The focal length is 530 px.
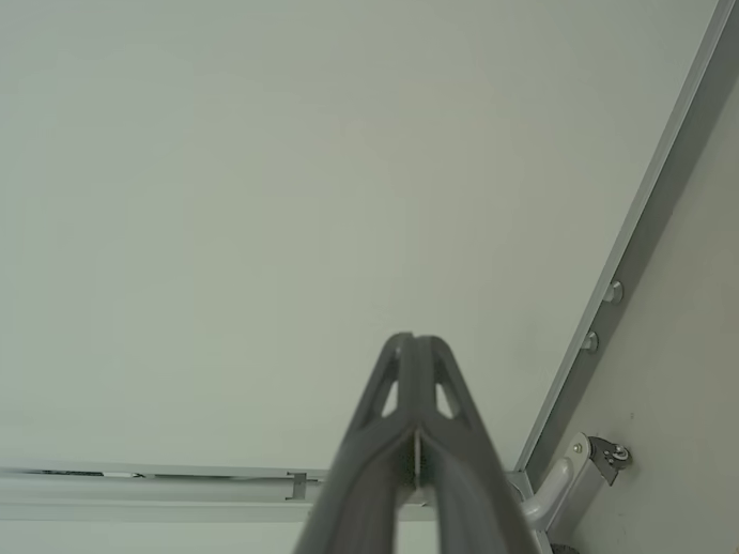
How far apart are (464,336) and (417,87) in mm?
366

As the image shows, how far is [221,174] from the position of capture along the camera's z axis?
63.3 centimetres

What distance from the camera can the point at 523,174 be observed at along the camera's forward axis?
2.154 ft

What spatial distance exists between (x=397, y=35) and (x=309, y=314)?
374 millimetres

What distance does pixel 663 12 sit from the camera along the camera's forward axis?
22.29 inches

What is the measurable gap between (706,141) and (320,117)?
496 millimetres

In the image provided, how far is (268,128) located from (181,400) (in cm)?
44.0

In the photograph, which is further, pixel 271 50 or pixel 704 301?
pixel 704 301

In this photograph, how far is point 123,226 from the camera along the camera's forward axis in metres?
0.653

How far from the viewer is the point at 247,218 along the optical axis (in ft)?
2.177

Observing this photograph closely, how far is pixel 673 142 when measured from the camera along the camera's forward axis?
0.649m

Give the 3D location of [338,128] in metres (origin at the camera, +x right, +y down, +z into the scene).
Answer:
(-0.035, -0.170, 0.618)

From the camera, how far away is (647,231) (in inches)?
29.93

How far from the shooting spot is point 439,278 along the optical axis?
72.9 centimetres

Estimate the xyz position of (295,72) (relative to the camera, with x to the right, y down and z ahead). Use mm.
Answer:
(-79, -221, 584)

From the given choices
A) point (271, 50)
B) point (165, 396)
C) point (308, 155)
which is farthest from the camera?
point (165, 396)

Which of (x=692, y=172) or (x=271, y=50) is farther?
(x=692, y=172)

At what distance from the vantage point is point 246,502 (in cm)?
85.0

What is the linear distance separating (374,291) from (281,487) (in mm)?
400

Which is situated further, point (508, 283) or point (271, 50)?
point (508, 283)

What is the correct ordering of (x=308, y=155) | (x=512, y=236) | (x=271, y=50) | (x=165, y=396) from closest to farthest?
(x=271, y=50) < (x=308, y=155) < (x=512, y=236) < (x=165, y=396)

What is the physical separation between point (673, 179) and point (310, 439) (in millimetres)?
682

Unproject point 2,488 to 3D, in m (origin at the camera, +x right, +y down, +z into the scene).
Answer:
(-0.557, 0.321, 0.793)
